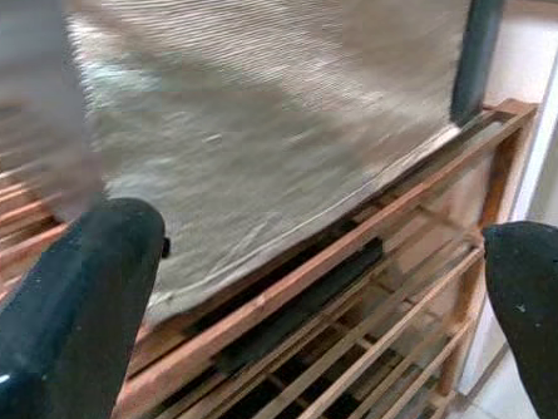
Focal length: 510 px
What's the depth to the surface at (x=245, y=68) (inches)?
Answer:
Its depth is about 10 inches.
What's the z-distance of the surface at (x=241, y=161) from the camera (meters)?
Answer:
Depth: 0.27 meters.
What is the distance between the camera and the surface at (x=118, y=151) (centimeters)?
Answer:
Around 23 centimeters.
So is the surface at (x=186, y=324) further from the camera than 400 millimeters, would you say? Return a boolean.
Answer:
False
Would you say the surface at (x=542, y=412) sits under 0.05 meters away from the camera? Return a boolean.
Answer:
False
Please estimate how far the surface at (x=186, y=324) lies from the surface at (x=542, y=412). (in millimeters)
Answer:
Best guess: 245 millimeters.
